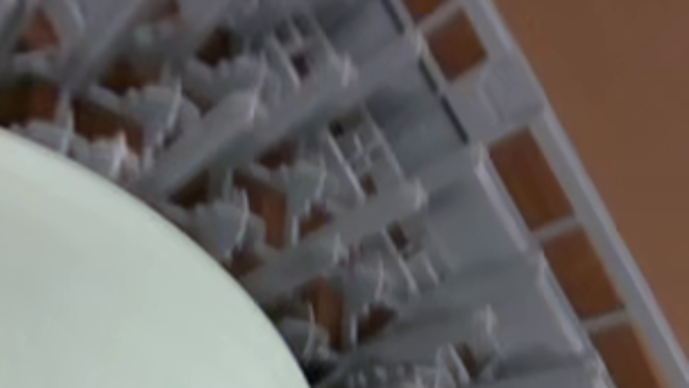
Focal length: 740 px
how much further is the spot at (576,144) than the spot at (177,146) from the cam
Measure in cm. 26
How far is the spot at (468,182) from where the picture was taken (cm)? 37
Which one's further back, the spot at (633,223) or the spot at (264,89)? spot at (633,223)
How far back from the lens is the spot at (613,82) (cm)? 50
